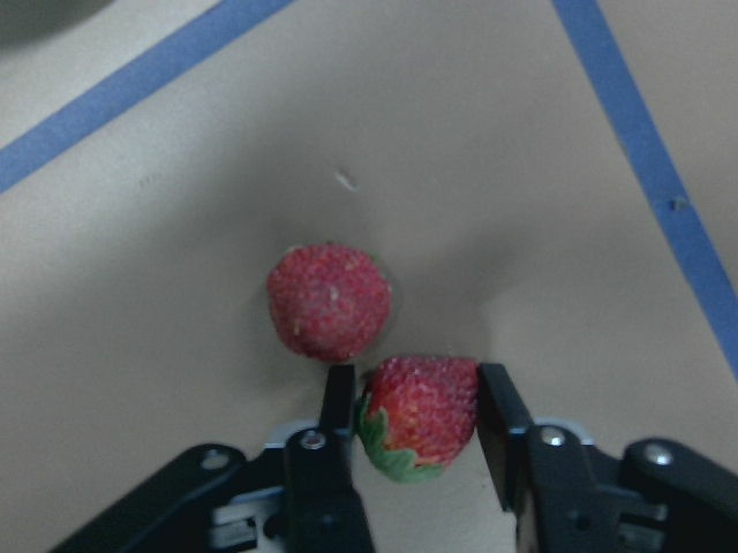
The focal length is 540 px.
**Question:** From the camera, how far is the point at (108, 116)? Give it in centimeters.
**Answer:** 14.6

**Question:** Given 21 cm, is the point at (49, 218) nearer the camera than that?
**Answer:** yes

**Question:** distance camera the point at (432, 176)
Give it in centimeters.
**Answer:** 14.6

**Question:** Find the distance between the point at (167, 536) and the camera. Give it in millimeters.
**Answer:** 90

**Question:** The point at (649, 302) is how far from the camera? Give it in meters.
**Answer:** 0.150

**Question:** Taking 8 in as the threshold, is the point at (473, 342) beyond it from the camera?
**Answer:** no

